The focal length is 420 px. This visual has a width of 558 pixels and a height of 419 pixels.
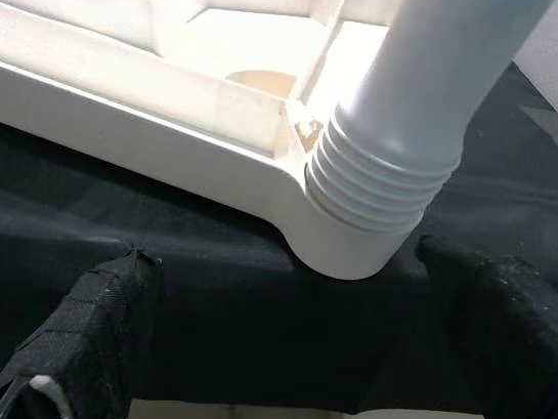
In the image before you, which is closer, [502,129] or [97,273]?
[97,273]

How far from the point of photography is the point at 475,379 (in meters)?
0.080

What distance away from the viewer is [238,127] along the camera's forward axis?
0.197m

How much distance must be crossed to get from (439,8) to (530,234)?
0.185 m

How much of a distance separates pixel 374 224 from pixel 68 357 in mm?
122

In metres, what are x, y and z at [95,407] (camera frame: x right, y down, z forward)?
(-0.030, 0.032, 0.066)

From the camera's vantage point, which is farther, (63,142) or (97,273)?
(63,142)

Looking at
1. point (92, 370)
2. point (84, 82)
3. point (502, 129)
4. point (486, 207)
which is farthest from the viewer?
point (502, 129)

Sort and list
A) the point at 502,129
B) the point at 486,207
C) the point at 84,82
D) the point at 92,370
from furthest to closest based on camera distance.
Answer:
the point at 502,129, the point at 486,207, the point at 84,82, the point at 92,370

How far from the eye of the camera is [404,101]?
0.437ft

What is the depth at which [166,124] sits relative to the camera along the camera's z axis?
0.607 ft

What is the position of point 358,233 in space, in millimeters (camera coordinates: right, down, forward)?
(32, 10, 168)

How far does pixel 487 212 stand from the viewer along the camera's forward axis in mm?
257

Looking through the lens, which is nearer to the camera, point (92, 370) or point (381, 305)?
point (92, 370)

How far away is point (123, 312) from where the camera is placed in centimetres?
7.7

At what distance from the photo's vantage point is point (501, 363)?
7.3cm

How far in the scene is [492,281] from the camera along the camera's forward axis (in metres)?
0.078

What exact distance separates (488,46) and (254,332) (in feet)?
0.497

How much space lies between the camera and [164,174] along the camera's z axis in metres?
0.202

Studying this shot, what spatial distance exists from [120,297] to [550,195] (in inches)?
11.96

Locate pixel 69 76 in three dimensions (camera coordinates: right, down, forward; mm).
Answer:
(-101, -64, 199)

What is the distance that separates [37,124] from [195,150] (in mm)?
87

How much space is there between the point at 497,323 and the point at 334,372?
0.164 m
